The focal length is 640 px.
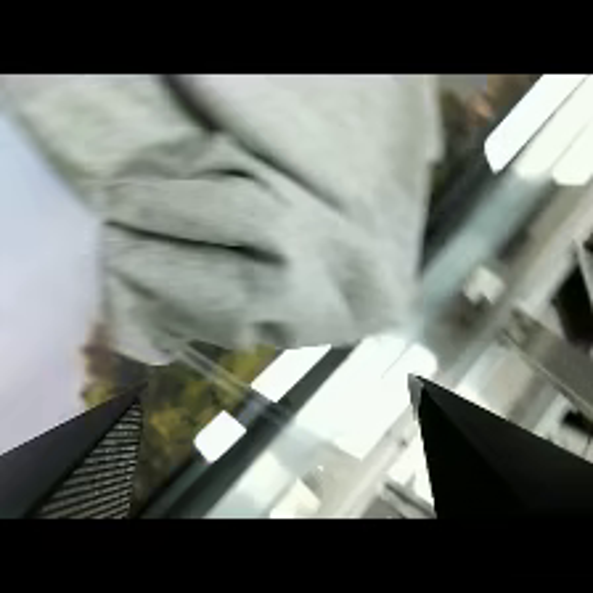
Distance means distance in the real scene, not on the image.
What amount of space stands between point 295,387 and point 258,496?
0.081 metres

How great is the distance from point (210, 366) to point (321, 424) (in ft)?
0.380

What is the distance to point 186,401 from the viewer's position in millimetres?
404

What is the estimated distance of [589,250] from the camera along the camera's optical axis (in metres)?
0.621

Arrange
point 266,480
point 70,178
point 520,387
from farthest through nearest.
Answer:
1. point 520,387
2. point 266,480
3. point 70,178

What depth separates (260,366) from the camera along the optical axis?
0.433 metres

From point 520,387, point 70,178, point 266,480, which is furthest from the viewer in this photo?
point 520,387

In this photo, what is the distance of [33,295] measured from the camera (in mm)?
334

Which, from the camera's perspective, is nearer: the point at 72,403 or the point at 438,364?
the point at 72,403

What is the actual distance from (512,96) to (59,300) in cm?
39.7

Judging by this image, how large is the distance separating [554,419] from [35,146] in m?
0.570

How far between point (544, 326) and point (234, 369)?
0.268 meters

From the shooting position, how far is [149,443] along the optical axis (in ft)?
1.291

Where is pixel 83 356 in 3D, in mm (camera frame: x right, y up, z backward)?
(-109, -28, -358)

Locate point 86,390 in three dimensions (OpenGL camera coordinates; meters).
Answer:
(-0.109, -0.048, -0.363)

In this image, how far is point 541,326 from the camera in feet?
1.706

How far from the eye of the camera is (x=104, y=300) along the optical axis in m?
0.354

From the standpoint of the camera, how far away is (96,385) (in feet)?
1.202

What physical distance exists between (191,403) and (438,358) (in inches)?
9.18

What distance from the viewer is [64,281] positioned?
342 mm

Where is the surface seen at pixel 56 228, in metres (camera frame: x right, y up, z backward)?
(-0.115, 0.041, -0.332)
